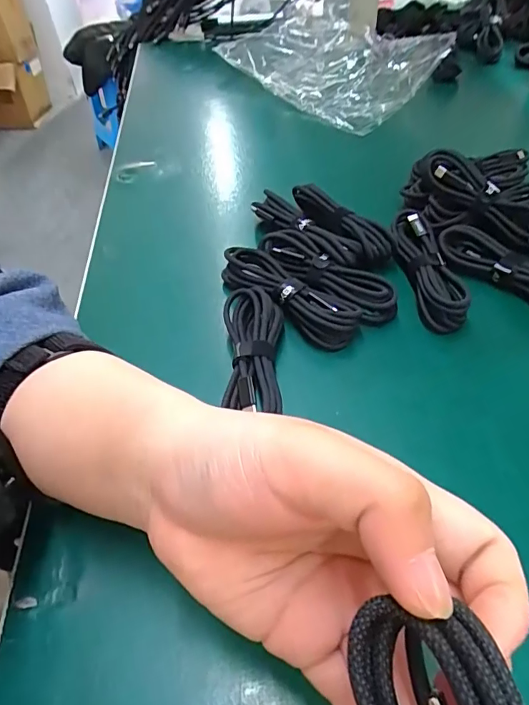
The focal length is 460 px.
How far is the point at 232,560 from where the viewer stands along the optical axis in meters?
0.145

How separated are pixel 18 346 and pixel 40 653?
135 millimetres

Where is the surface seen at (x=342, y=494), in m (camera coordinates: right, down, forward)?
(0.019, 0.034, 0.110)

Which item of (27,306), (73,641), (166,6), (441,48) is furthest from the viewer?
(166,6)

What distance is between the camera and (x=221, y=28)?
791 millimetres

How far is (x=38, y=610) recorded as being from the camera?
0.210 m

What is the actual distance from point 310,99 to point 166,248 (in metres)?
0.309

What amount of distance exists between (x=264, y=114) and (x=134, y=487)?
0.524 metres

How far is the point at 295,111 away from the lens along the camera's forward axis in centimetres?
55.7

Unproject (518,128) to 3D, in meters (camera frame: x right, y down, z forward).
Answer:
(0.343, -0.302, 0.624)

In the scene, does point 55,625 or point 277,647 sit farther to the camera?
point 55,625

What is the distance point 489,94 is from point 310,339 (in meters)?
0.581

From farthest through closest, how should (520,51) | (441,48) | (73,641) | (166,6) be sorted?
(166,6) > (520,51) > (441,48) > (73,641)

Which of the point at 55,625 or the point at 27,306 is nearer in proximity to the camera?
the point at 55,625

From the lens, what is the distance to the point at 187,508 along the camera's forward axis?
0.140 metres

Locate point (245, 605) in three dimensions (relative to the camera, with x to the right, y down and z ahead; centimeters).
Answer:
(-0.6, 8.0, 14.6)

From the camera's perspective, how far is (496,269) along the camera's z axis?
336 mm

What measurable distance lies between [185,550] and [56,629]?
0.105 metres

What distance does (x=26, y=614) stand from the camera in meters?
0.209

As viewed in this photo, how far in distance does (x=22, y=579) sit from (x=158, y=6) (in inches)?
35.10

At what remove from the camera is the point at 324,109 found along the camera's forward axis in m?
0.562

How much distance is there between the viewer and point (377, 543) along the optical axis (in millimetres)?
105

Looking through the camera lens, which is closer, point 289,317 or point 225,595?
point 225,595
